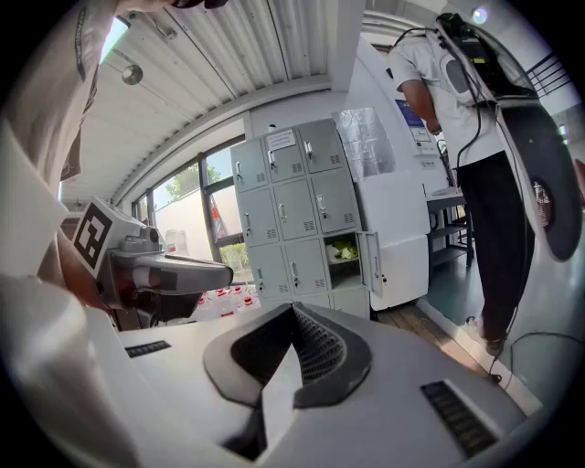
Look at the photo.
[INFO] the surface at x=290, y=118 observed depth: 55.5 inches
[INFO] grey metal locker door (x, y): x=373, y=261
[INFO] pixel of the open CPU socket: no open CPU socket in view
